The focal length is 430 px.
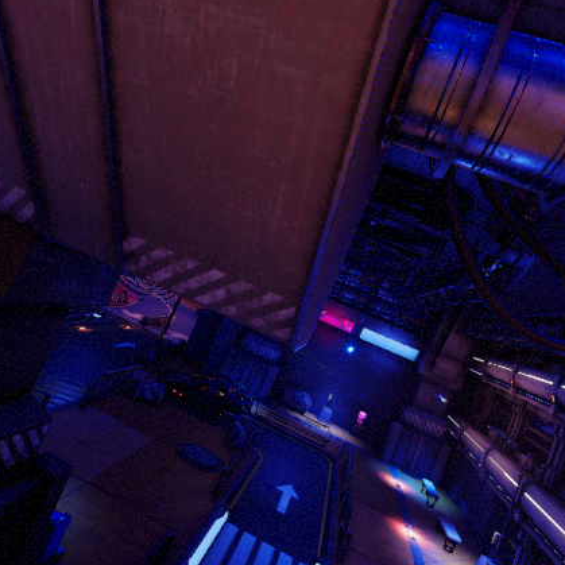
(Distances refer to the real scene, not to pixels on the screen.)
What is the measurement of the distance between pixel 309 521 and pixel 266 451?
19.2 ft

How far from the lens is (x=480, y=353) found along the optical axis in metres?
31.6

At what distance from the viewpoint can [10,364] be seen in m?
8.49

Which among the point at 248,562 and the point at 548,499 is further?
the point at 548,499

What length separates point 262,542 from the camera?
52.1 ft

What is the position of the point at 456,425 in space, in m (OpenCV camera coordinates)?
(12.01, 9.66, 30.39)

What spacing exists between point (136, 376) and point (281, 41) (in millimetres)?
26211

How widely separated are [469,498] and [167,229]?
28.6m

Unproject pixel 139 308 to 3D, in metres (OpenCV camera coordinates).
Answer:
(-16.25, 2.66, 50.30)

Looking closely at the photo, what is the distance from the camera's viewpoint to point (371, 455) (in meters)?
30.9

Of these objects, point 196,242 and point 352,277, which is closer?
point 196,242

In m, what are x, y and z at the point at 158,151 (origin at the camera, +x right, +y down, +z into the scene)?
(-1.46, -1.56, 5.00)

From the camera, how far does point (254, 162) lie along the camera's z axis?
4.57 metres

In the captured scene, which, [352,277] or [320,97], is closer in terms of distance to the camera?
[320,97]

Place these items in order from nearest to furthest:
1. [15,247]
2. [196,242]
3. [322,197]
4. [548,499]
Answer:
1. [322,197]
2. [196,242]
3. [15,247]
4. [548,499]

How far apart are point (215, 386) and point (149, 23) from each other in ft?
77.7

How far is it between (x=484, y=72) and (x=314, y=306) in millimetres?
3746

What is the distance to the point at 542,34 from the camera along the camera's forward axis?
5.15 m

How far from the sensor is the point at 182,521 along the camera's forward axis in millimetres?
14828

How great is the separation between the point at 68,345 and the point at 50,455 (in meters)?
19.0

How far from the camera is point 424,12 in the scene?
16.1ft

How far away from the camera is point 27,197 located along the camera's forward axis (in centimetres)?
651

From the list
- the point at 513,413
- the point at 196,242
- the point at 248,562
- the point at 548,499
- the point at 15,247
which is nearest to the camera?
the point at 196,242
